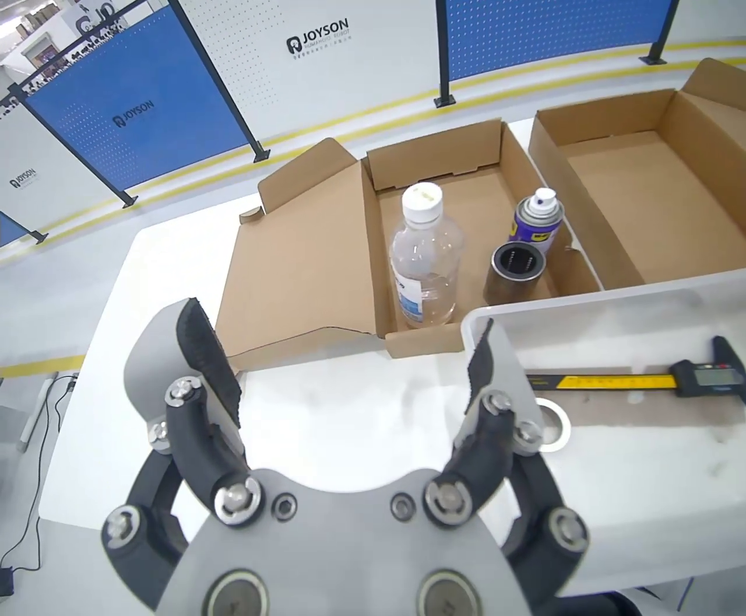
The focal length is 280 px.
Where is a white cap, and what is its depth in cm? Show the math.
Location: (423, 198)
Edge pixels: (421, 182), (423, 226)
Span in the image = sqrt((423 - 421)**2 + (226 - 182)**2) = 44 px
Actual span ~ 3.3 cm
Depth = focal length * actual span / span in the image = 280 * 3.3 / 44 = 21.0 cm
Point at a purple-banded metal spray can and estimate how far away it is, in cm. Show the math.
Location: (537, 219)
Edge pixels: (528, 242), (549, 188)
Span in the image = sqrt((549 - 528)**2 + (242 - 188)**2) = 58 px
Actual span ~ 5.3 cm
Depth = focal length * actual span / span in the image = 280 * 5.3 / 58 = 25.6 cm
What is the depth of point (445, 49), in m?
1.715
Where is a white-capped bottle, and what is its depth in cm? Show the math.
Location: (426, 247)
Edge pixels: (389, 250), (459, 260)
Span in the image = sqrt((459 - 389)**2 + (260 - 250)**2) = 71 px
Actual span ~ 6.2 cm
Depth = focal length * actual span / span in the image = 280 * 6.2 / 71 = 24.5 cm
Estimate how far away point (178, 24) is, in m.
1.553
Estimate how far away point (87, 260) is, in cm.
222.3
